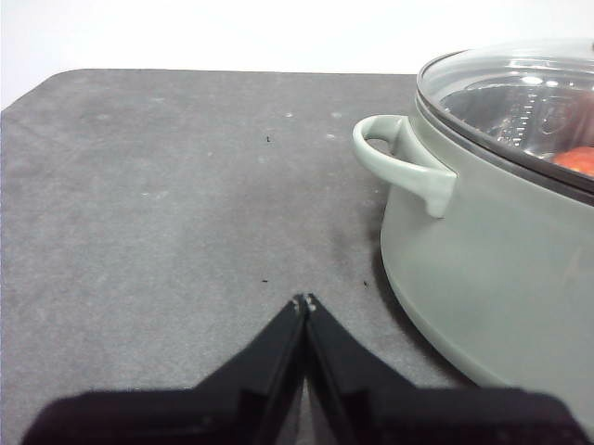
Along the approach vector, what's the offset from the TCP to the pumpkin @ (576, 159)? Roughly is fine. about 15 cm
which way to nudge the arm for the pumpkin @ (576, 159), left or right right
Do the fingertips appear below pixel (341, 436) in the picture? no
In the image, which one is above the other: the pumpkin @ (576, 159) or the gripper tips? the pumpkin @ (576, 159)
